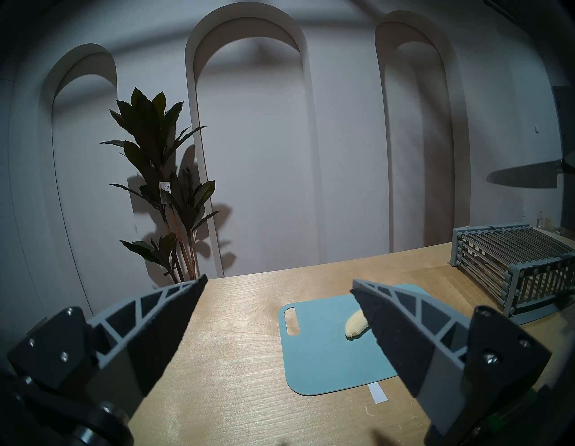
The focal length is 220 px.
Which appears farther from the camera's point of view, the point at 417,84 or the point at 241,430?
the point at 417,84

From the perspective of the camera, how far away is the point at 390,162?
1.699m

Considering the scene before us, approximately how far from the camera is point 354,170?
1488mm

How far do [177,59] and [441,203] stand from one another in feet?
7.713

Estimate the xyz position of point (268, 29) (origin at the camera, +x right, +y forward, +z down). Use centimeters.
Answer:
(-10.2, 141.8, -141.5)

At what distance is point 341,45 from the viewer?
4.327 ft

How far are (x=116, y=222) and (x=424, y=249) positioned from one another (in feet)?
6.442

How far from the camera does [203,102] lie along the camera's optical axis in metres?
1.488

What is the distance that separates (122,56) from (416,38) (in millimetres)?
2302

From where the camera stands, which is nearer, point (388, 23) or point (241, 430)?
point (241, 430)

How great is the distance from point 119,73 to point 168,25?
0.458 meters

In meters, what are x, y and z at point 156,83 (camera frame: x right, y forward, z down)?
(-0.803, 1.251, -0.882)

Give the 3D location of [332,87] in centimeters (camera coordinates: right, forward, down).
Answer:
(33.6, 136.9, -88.6)

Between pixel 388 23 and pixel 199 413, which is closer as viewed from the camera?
pixel 199 413

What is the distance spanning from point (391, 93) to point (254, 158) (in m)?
1.212

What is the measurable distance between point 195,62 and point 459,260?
188.4cm

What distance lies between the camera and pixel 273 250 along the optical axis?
1.755 meters

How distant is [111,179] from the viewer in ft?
4.936

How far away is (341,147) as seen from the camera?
4.754 ft

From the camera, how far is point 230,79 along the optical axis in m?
1.472

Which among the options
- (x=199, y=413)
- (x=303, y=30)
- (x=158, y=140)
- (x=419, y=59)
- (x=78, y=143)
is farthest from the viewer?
(x=419, y=59)

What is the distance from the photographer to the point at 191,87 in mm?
1371

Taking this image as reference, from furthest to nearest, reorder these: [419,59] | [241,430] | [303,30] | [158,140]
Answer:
[419,59] → [303,30] → [158,140] → [241,430]
